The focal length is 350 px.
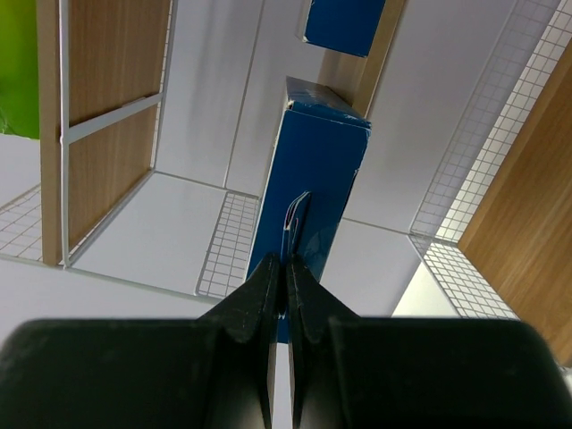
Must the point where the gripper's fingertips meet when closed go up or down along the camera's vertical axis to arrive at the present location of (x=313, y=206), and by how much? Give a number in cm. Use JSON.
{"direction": "up", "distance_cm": 2.2}

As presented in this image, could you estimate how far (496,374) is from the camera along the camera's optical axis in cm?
3.0

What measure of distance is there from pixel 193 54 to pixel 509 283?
39.4 cm

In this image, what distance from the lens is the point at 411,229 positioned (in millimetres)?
442

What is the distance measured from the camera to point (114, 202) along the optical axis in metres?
0.316

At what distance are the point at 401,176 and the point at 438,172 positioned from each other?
43 millimetres

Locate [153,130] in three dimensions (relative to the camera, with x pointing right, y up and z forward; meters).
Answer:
(-0.140, 0.088, 0.374)

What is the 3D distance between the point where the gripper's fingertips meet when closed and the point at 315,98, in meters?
0.069

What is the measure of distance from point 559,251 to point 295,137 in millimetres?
302

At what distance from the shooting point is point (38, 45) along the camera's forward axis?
0.175 m

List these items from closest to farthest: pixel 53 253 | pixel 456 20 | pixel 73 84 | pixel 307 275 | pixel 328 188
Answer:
1. pixel 307 275
2. pixel 328 188
3. pixel 73 84
4. pixel 53 253
5. pixel 456 20

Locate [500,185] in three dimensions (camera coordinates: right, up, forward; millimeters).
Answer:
(245, 31, 394)

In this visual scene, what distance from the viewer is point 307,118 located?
12.8cm

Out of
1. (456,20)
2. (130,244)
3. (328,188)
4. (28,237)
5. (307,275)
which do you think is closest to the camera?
(307,275)

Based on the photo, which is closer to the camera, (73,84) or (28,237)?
(73,84)

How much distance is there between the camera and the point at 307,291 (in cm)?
9.9

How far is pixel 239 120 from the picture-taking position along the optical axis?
0.382 metres

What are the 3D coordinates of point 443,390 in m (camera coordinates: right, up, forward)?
(0.013, -0.015, 0.029)

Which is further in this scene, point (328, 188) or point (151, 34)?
point (151, 34)

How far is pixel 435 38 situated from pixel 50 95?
34.5 centimetres

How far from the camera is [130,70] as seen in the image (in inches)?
10.78

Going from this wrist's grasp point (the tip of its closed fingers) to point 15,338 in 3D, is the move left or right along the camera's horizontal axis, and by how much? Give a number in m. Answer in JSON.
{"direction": "left", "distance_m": 0.022}

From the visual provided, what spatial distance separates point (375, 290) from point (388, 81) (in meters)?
0.336

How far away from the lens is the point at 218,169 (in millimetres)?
406

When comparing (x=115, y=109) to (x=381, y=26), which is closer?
(x=381, y=26)

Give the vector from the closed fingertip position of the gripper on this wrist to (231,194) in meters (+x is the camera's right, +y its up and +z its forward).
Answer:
(-0.059, 0.041, 0.261)

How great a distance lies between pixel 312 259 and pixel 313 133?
50 millimetres
